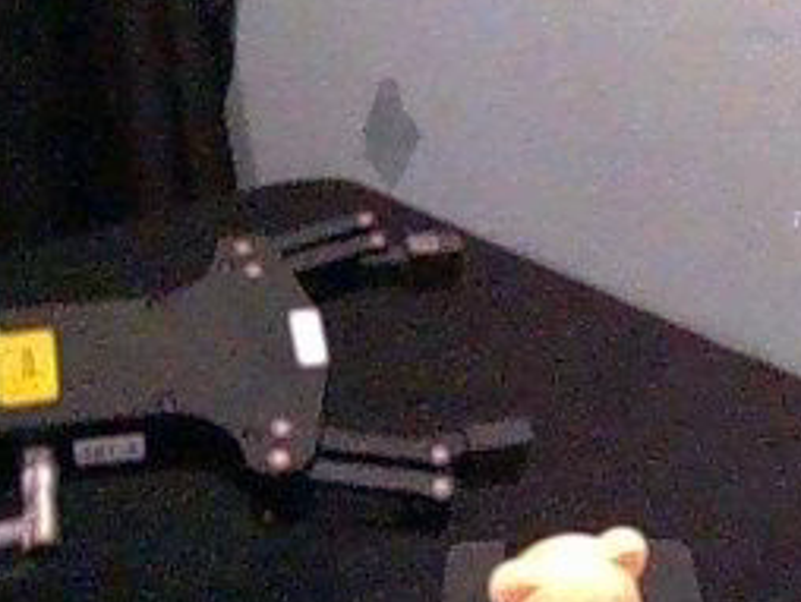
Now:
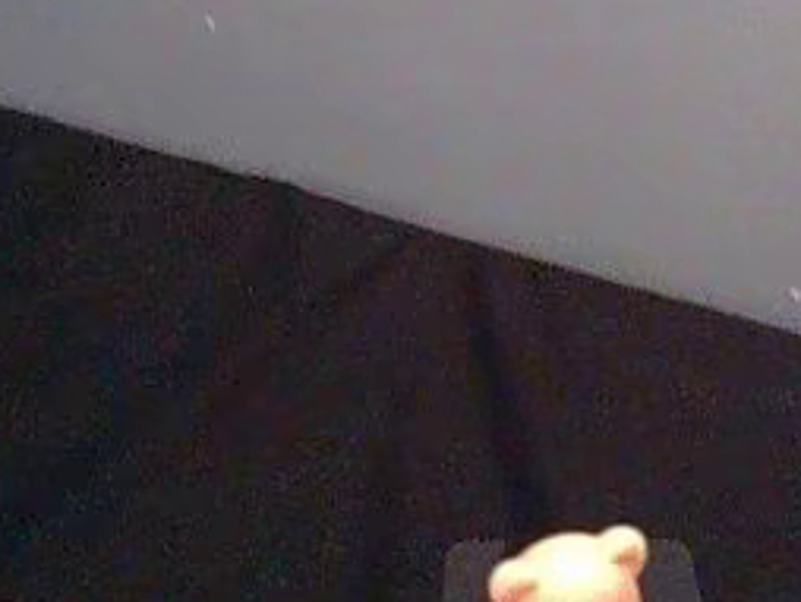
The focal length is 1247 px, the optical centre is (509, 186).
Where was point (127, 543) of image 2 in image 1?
out of view
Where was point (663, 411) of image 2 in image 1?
out of view
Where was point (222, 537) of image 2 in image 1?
out of view
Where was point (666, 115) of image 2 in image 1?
out of view
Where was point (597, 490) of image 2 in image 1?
out of view
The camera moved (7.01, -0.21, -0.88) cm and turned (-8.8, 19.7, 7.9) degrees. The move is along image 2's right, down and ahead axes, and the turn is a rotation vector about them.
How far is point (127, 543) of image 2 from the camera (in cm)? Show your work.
Match in image 1: out of view, so can't triangulate
Estimated depth ≈ 39.9 cm
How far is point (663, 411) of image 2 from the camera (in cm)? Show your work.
Match in image 1: out of view, so can't triangulate
Estimated depth ≈ 44.6 cm
